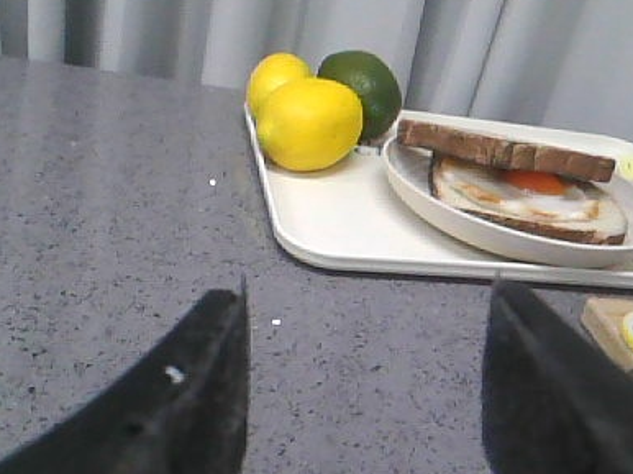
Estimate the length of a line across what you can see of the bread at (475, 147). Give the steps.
Real size ≈ 15.1 cm
Edges: (398, 132), (612, 174)
Size in the image = √((612 - 398)² + (174 - 132)²) = 218 px
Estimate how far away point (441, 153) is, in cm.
56.1
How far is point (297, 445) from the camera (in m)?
0.32
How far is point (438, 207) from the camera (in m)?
0.48
